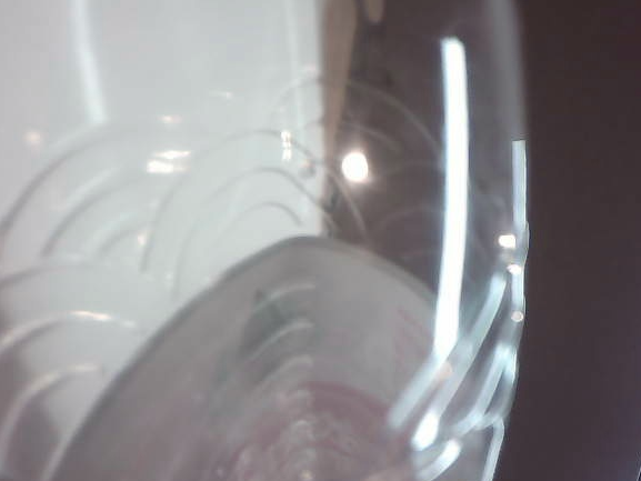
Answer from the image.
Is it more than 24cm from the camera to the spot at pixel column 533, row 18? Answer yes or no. yes
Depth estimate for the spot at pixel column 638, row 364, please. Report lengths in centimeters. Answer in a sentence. Relative to the camera, the spot at pixel column 638, row 364 sits at a depth of 40.3cm.
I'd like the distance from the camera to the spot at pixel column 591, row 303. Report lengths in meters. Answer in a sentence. Seen from the camera, the spot at pixel column 591, row 303 lies at a depth of 0.415m.
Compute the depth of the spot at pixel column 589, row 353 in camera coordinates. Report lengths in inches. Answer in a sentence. The spot at pixel column 589, row 353 sits 16.4in from the camera.
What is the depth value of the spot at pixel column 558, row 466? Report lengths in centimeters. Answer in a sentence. The z-distance from the camera to the spot at pixel column 558, row 466 is 42.8cm.
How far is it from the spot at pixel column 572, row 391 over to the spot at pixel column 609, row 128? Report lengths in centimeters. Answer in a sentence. A straight line from the spot at pixel column 572, row 391 to the spot at pixel column 609, row 128 would be 22.1cm long.
